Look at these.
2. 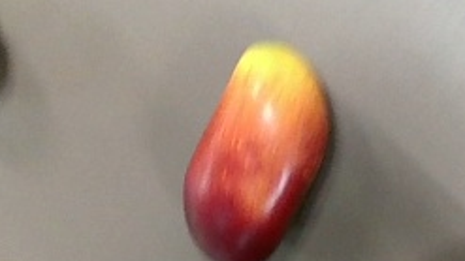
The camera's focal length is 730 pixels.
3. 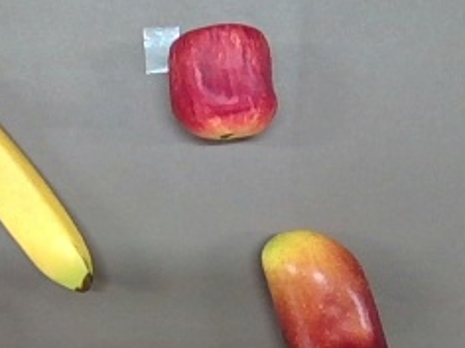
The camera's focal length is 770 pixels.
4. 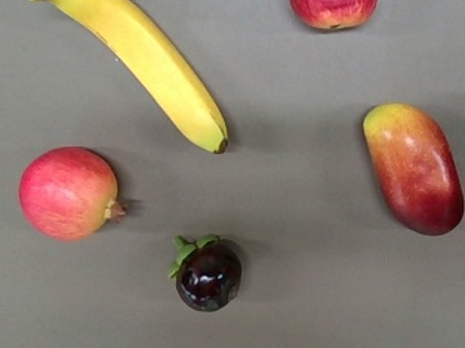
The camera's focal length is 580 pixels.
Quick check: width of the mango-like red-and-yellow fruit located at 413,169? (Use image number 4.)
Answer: 6.4 cm
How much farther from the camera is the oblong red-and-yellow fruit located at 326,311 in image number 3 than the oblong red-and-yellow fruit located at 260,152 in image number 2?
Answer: 12.6 cm
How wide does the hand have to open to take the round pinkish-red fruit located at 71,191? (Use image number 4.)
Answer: 7.9 cm
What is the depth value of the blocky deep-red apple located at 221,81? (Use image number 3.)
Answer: 46.1 cm
